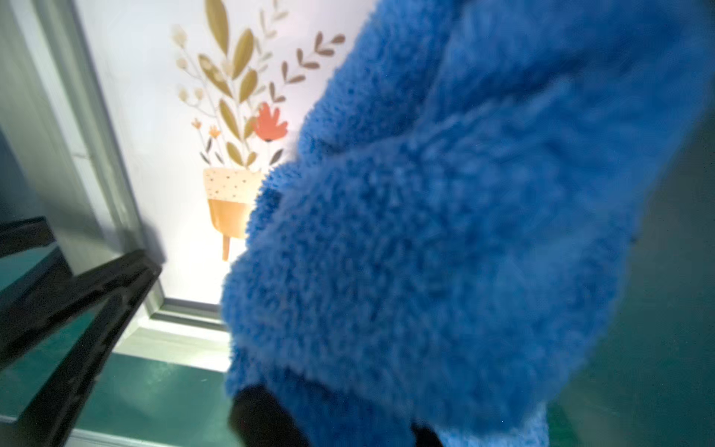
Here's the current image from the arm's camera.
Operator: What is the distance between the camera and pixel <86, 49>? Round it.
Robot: 8 cm.
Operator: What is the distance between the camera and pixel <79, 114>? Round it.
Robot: 8 cm.
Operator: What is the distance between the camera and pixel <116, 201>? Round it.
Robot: 10 cm.
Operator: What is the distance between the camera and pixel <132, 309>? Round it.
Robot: 11 cm.
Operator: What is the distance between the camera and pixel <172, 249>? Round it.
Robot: 12 cm.
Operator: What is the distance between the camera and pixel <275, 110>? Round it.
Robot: 9 cm.
